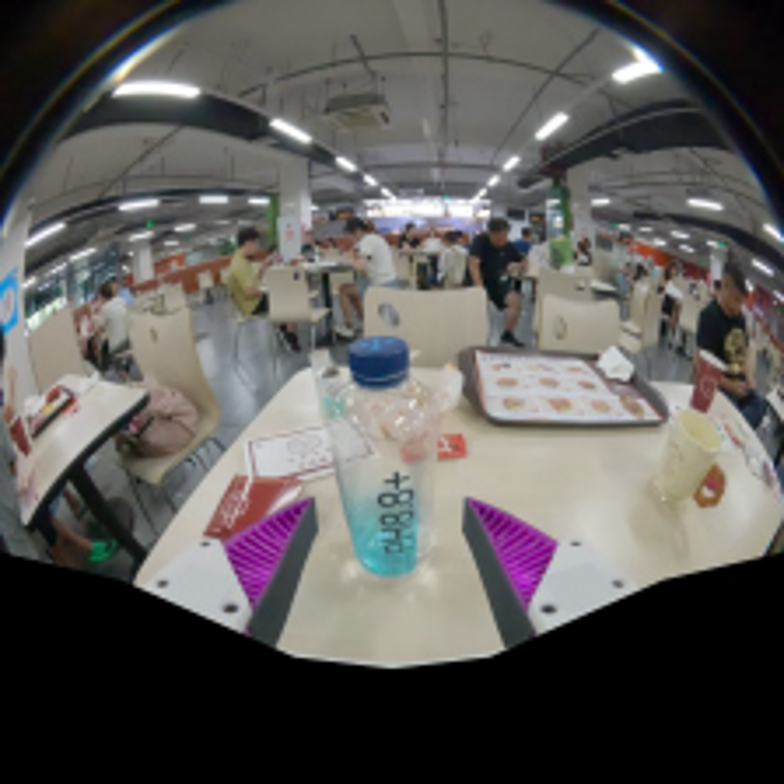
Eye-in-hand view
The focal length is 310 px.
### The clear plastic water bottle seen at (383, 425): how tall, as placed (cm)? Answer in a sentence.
I'd say 20.3 cm.

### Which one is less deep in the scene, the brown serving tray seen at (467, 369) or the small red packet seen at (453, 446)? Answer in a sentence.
The small red packet is the nearer one.

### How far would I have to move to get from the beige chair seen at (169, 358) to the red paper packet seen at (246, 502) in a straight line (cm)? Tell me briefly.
Straight line: 96.3 cm.

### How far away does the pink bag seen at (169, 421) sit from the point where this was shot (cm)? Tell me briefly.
Approximately 80.1 cm.

